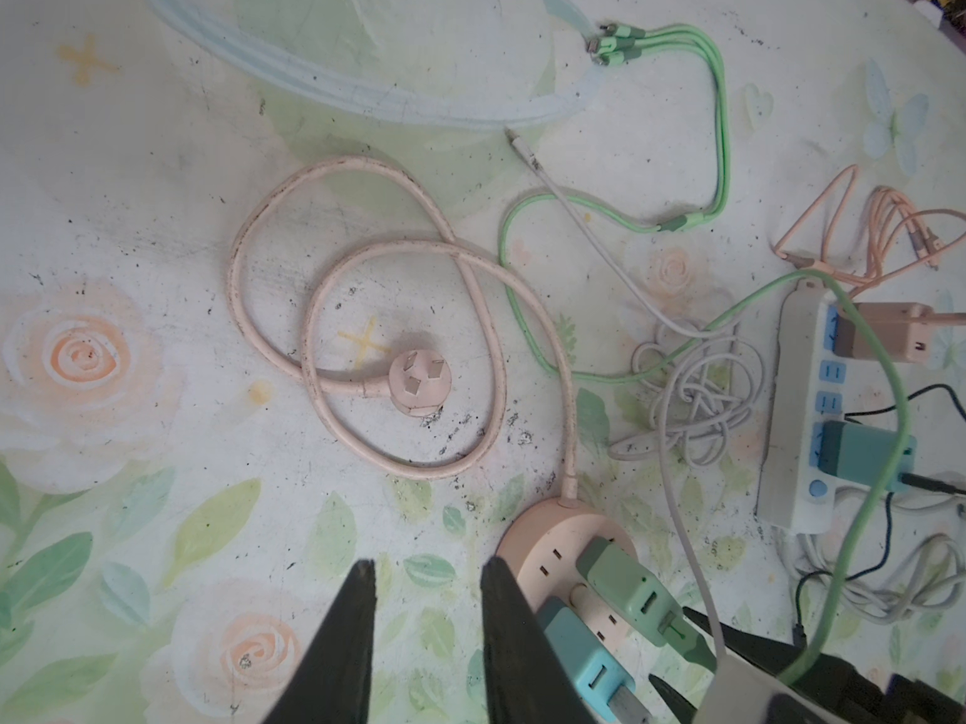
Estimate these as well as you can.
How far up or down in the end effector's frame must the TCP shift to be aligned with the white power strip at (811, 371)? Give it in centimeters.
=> down by 8
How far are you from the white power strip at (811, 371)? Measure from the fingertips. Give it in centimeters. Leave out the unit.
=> 40
